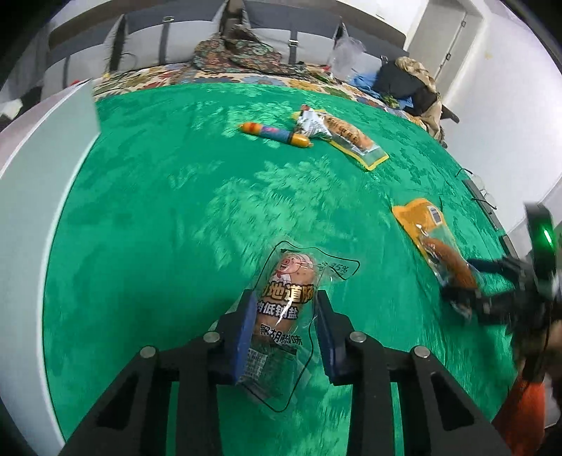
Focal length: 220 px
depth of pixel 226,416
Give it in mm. 96 millimetres
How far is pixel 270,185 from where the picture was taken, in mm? 210 millimetres
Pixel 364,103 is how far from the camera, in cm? 75.1 centimetres
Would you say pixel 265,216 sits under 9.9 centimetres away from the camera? No
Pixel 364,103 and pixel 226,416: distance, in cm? 103.7 centimetres
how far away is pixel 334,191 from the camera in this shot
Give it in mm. 227 millimetres
